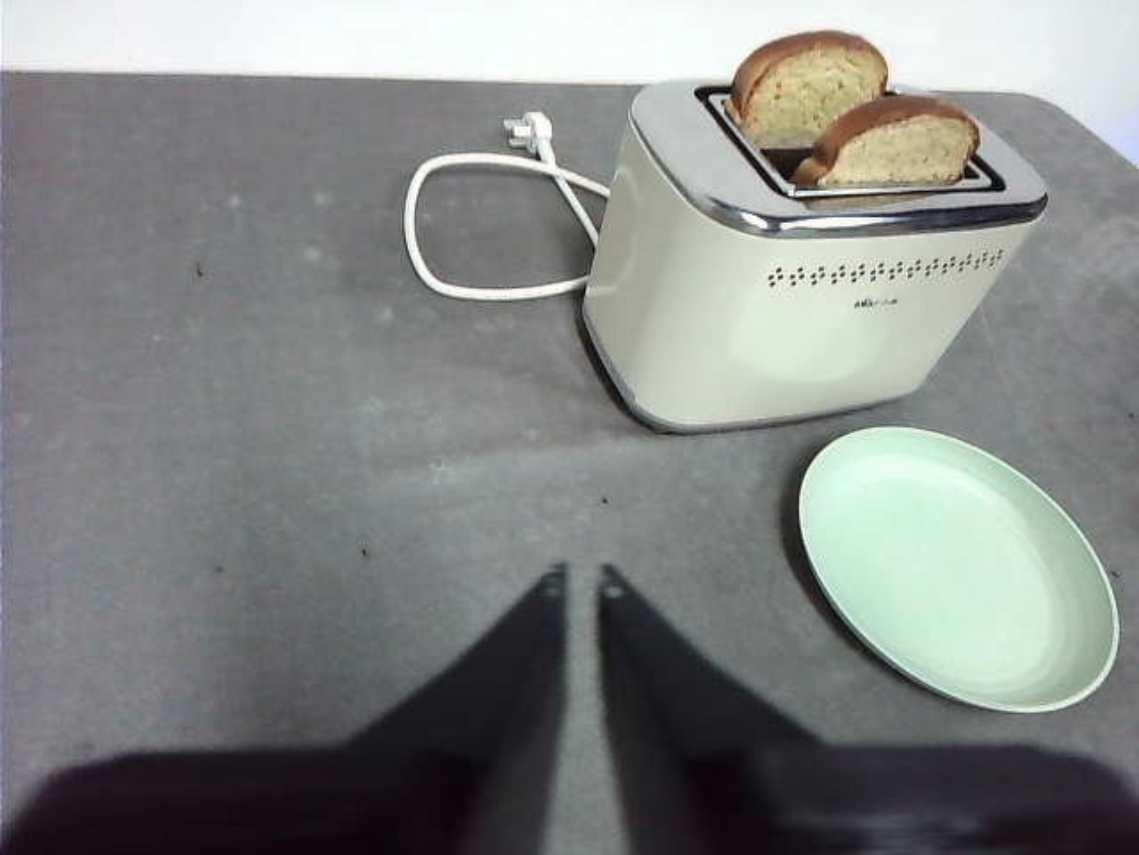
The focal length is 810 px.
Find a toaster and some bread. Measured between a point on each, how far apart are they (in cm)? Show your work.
Toaster: at (753, 298), depth ≈ 44.1 cm
Bread: at (805, 79), depth ≈ 47.1 cm
Difference in the image plane ≈ 13.6 cm
Depth difference = 47.1 - 44.1 = 3.0 cm
Total distance = √(difference in the image plane² + depth difference²) = √(13.6² + 3.0²) = 13.9 cm
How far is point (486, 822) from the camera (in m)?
0.069
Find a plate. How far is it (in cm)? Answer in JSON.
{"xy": [947, 560], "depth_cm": 51.0}
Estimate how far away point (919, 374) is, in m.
0.564
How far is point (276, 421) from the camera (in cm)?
49.0
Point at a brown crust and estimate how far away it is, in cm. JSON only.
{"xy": [766, 57], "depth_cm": 45.9}
